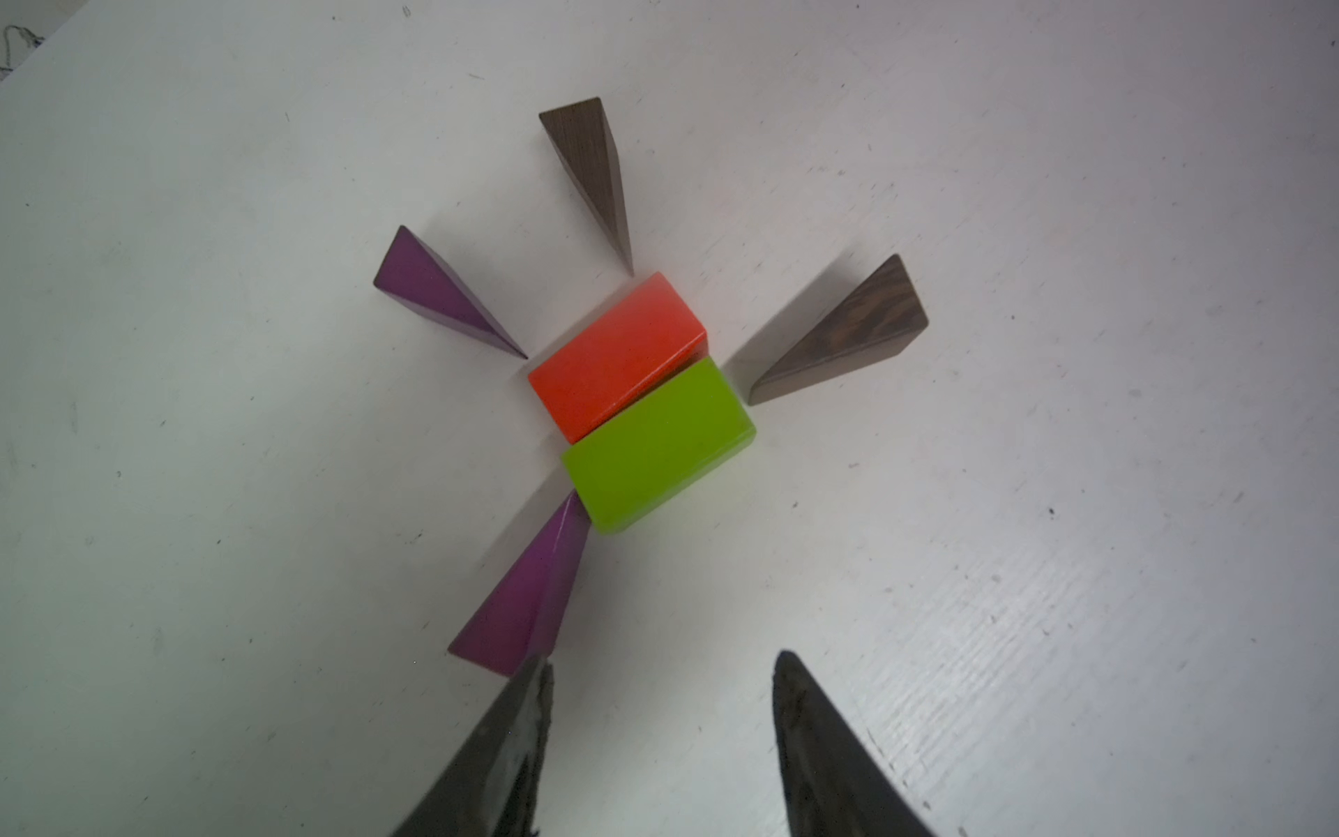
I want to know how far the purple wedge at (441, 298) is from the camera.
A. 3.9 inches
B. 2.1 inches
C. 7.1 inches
C
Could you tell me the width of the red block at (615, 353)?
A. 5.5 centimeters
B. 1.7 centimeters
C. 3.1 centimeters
C
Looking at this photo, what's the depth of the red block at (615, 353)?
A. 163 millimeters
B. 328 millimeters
A
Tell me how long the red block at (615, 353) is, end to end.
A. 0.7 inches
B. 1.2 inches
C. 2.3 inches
C
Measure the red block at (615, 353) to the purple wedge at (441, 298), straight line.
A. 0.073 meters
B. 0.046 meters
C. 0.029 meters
A
